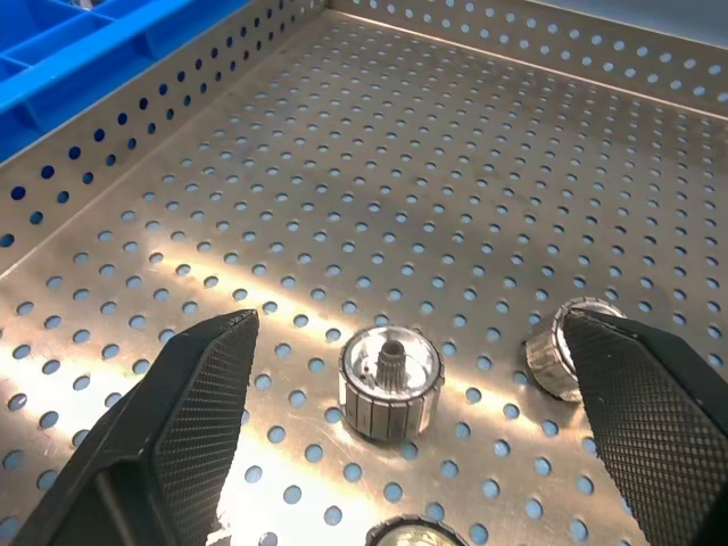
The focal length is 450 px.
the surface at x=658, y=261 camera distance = 247 millimetres
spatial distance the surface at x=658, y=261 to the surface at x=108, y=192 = 306 millimetres
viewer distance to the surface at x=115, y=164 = 246 millimetres
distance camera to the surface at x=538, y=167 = 289 millimetres
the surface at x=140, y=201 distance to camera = 245 millimetres
